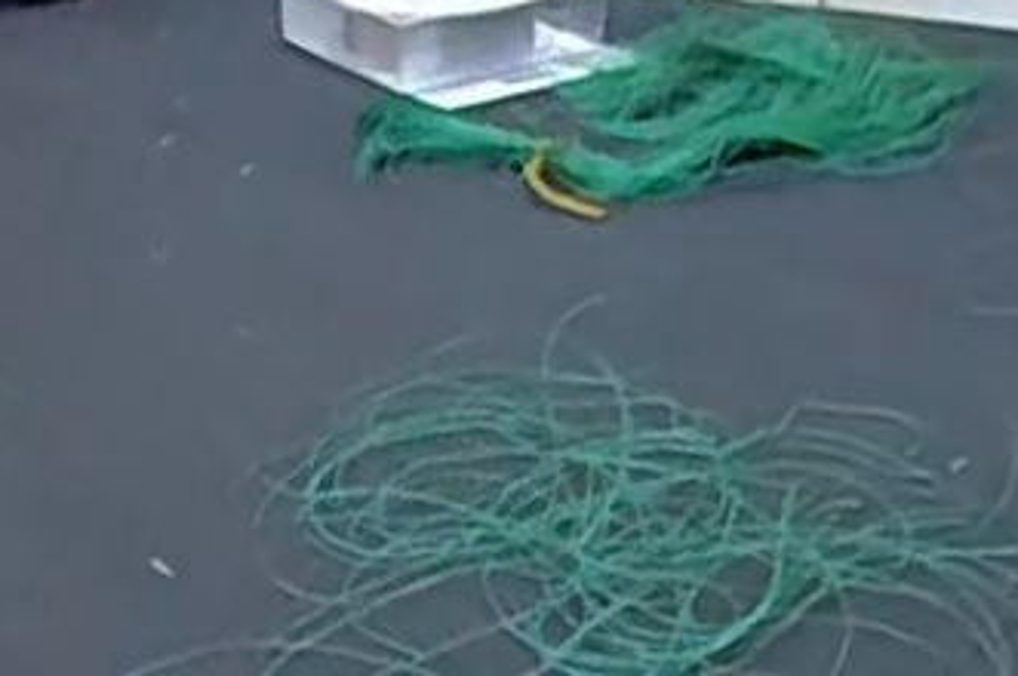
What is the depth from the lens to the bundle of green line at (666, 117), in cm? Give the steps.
Opposite edges: (358, 141), (981, 73)
Real span across the line of sight ≈ 19.6 cm
Span in the image = √((981 − 358)² + (141 − 73)²) = 627 px
Focal length ≈ 1770 px
Distance = focal length × real span ÷ span in the image = 1770 × 19.6 ÷ 627 = 55.3 cm
